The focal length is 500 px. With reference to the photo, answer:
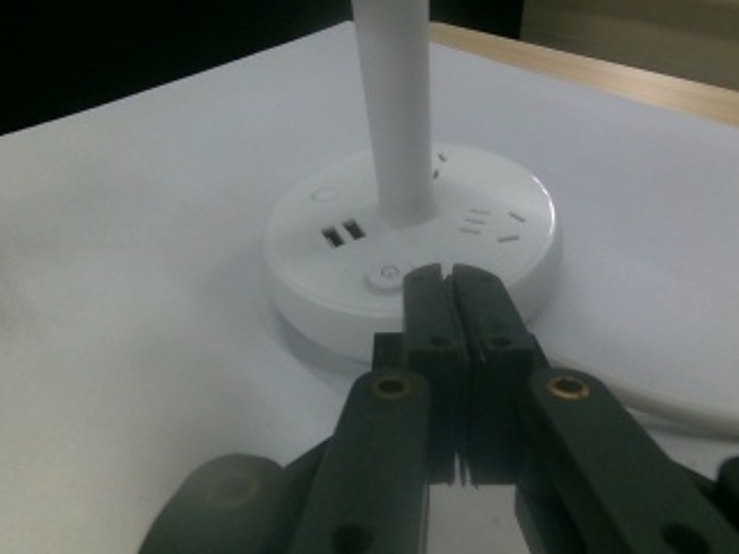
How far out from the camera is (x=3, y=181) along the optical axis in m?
0.324

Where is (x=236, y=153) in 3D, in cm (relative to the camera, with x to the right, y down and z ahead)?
(-8.2, -7.7, 31.8)

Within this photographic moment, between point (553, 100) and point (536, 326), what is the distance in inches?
7.86

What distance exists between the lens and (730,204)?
0.712ft

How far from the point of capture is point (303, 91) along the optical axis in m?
0.383

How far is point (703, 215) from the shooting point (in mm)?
214

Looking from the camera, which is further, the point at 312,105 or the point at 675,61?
the point at 675,61

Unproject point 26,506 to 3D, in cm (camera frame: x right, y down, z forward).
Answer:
(-10.2, 6.9, 15.6)

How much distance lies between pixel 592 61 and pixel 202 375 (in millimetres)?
402

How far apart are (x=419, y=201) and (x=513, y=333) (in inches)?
4.20

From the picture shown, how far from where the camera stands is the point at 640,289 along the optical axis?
0.187 m

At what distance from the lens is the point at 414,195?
180 millimetres

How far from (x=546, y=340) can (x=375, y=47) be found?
11.2 cm

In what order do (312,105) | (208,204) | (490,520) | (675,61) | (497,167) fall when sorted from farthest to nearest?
(675,61), (312,105), (208,204), (497,167), (490,520)

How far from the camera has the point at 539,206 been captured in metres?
0.185

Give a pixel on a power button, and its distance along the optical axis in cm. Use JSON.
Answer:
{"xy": [384, 275], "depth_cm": 16.7}

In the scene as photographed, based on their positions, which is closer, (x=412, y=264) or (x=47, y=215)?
(x=412, y=264)

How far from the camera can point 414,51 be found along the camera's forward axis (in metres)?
0.148
